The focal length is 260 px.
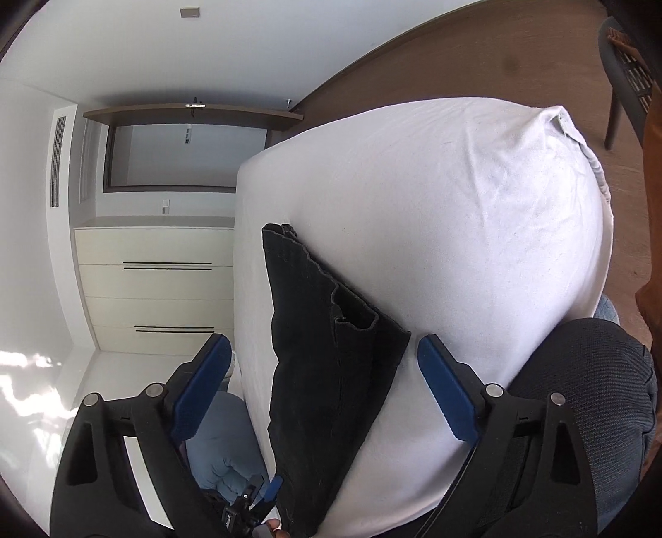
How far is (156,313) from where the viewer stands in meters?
2.710

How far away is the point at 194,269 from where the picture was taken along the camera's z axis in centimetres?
271.1

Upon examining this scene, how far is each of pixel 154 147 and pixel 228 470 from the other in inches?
146.57

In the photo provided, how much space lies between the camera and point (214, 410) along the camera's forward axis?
1128mm

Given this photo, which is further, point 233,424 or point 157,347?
point 157,347

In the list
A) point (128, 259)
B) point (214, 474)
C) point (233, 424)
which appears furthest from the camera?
point (128, 259)

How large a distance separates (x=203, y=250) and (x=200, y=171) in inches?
49.30

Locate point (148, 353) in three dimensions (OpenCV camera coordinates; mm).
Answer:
(-2529, 1134, 2842)

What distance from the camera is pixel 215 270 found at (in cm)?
281.4

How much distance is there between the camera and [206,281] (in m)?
2.822

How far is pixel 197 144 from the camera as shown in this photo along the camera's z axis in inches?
112.77

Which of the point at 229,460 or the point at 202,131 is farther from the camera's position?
the point at 202,131

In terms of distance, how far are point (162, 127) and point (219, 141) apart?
92.1cm

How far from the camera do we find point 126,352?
8.772ft

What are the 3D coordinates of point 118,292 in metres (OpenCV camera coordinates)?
(-2.605, 0.241, 2.386)

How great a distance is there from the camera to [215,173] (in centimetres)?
312.0

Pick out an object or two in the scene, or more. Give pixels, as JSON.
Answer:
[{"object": "dark chair", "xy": [629, 83]}, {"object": "pants", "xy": [327, 356]}, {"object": "white bed", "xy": [476, 232]}]

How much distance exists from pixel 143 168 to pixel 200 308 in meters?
2.136
